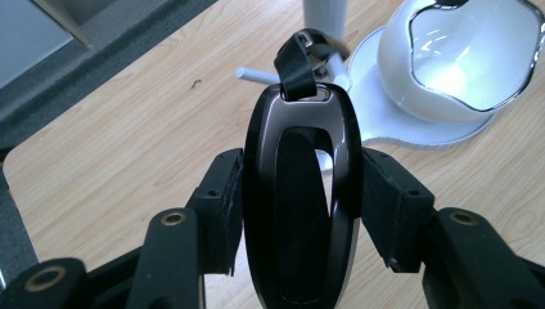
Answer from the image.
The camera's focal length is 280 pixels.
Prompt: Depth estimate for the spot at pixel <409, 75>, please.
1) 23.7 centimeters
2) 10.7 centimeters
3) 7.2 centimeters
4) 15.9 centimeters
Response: 1) 23.7 centimeters

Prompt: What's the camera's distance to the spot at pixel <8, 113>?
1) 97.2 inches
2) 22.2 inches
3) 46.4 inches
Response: 3) 46.4 inches

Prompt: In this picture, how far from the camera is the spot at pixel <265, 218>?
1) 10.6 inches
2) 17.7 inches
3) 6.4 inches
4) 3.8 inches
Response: 4) 3.8 inches

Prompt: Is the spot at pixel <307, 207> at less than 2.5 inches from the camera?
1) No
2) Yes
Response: 1) No

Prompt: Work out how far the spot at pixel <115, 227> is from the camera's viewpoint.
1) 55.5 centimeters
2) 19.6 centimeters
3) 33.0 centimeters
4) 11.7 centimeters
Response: 3) 33.0 centimeters

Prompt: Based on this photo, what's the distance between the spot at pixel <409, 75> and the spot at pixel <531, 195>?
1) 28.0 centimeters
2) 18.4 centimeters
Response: 2) 18.4 centimeters

